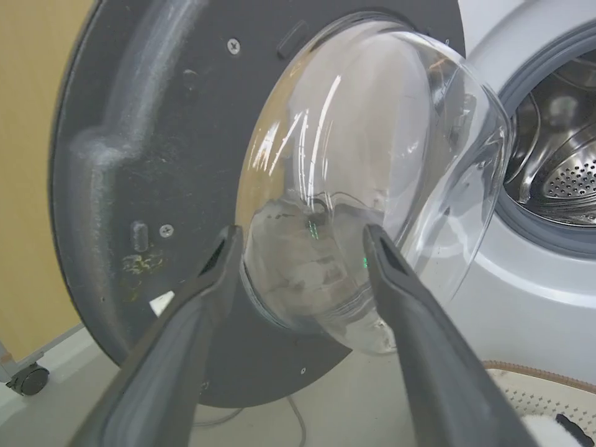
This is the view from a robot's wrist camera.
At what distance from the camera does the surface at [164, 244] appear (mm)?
175 mm

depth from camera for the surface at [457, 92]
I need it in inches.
9.1 in

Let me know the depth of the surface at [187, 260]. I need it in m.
0.189 m

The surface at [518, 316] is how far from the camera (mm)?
538 mm

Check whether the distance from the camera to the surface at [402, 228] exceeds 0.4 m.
no

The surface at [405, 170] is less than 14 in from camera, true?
yes

